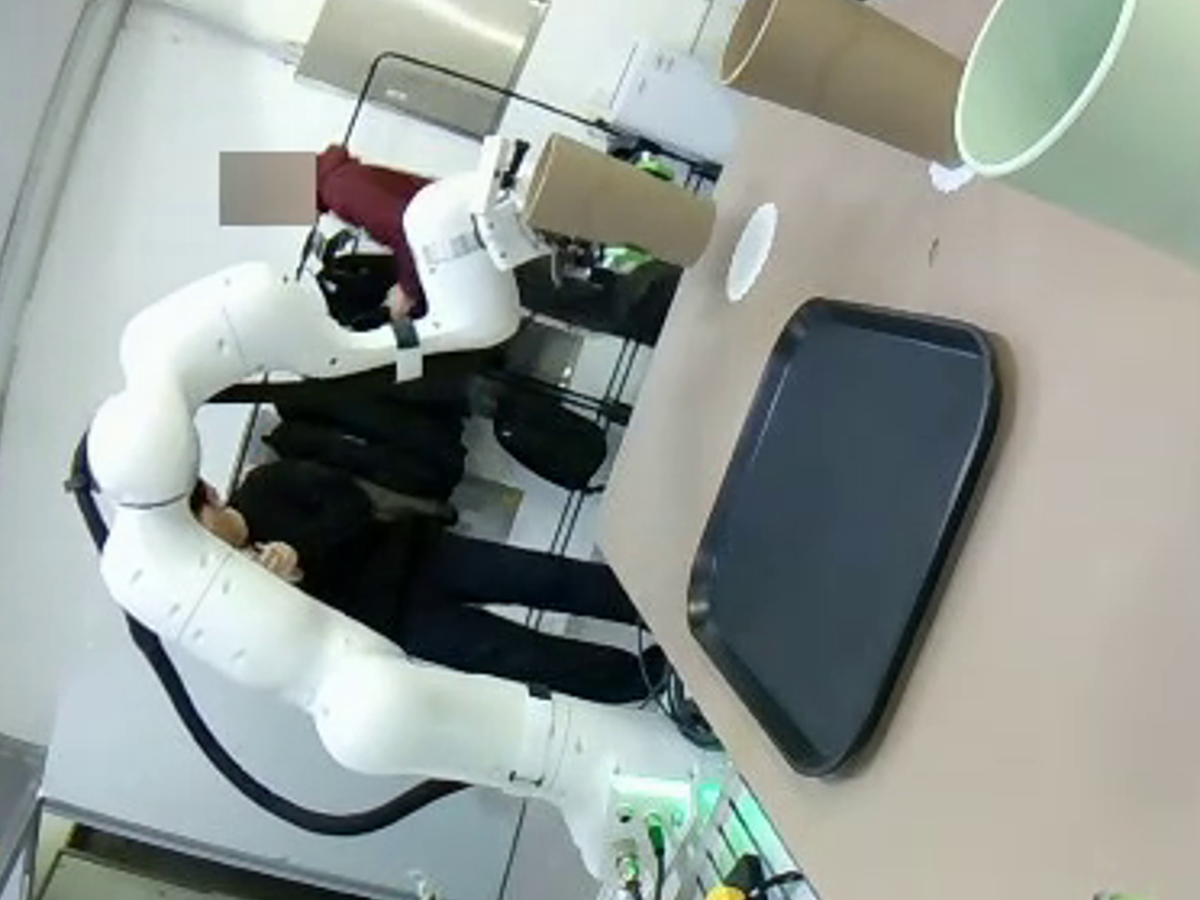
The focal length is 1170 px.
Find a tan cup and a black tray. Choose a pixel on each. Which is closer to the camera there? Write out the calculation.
Tan cup: pixel (808, 50), depth ~ 61.3 cm
Black tray: pixel (872, 420), depth ~ 71.2 cm
Comparison: 61.3 < 71.2
Closer to the camera: tan cup
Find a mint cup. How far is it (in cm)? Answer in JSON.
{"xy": [1124, 98], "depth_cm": 27.6}
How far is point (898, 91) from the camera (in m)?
0.640
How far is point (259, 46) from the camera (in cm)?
375.6
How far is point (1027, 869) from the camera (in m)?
0.467
